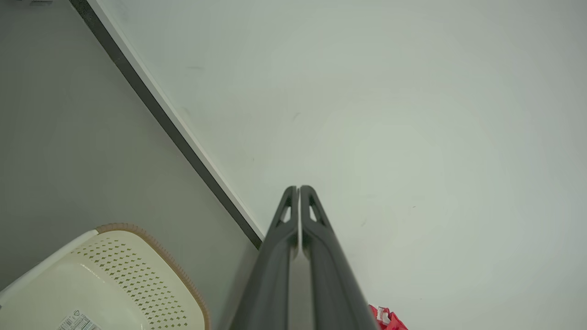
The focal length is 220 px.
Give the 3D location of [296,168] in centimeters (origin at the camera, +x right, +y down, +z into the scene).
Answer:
(1.1, -1.8, 67.4)

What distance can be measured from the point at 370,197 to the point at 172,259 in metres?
0.556

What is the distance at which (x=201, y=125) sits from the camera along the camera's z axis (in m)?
0.633

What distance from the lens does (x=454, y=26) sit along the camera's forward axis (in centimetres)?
43.8

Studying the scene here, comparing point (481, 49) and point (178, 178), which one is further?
point (178, 178)

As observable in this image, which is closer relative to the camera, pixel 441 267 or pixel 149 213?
pixel 149 213

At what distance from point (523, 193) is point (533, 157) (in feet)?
0.396

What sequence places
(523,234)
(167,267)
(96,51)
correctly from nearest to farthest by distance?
(167,267), (96,51), (523,234)

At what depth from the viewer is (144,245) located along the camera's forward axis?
37.9 cm

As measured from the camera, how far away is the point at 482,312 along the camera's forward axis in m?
0.962

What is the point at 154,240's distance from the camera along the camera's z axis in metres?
0.385

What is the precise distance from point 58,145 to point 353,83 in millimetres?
621

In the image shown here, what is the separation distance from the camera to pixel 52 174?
0.381 m

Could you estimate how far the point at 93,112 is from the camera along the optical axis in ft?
1.563

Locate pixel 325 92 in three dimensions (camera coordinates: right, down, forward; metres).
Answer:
(0.079, -0.201, 0.543)

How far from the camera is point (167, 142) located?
2.117 feet

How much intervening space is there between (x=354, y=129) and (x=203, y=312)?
53.6 centimetres

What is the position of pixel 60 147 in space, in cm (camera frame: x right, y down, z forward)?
(-44.1, -5.1, 40.3)

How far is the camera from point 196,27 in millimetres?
497

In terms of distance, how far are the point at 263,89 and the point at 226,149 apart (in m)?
0.216

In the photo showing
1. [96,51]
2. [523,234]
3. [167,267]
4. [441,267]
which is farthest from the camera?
[441,267]

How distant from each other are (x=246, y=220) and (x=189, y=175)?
9.89 inches

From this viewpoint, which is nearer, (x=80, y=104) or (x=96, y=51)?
(x=80, y=104)
